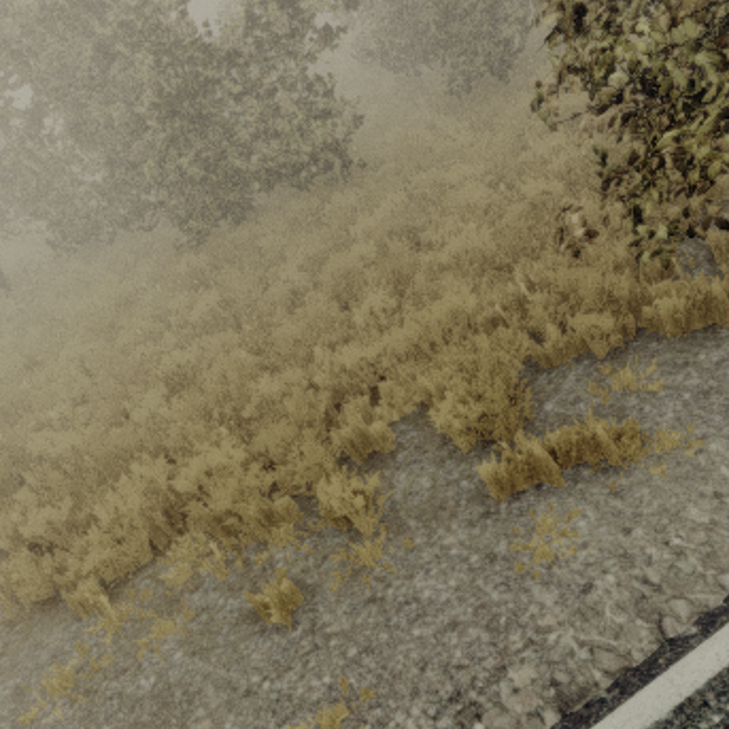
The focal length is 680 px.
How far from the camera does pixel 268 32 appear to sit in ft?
38.0

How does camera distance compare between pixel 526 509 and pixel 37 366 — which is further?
pixel 37 366

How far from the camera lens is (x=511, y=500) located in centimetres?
471

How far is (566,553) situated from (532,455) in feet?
2.56

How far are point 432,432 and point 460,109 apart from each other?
10.8m

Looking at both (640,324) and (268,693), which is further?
(640,324)

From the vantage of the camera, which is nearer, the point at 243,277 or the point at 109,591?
the point at 109,591

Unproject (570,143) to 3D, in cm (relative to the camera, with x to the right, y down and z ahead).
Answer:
(287, -300, 988)

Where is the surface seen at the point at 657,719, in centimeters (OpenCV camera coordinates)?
(134, 162, 290)

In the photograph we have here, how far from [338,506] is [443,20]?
12135 millimetres

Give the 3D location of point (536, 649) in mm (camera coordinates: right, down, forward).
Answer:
(964, 1600, 3624)

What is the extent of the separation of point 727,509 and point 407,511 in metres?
2.16

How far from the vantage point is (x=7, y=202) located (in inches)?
824

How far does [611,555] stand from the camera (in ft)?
13.0

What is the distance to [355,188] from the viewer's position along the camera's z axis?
12546mm

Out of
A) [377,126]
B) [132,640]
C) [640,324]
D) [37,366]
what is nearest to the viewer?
[132,640]

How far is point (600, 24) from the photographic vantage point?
181 inches

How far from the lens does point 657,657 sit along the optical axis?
3.23 m

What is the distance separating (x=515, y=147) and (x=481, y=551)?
8197mm

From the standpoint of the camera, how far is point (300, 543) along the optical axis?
5223 millimetres

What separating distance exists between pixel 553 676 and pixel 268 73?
1101 centimetres

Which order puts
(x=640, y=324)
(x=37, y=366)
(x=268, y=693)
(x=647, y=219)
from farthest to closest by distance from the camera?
(x=37, y=366), (x=647, y=219), (x=640, y=324), (x=268, y=693)

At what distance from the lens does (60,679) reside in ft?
15.7
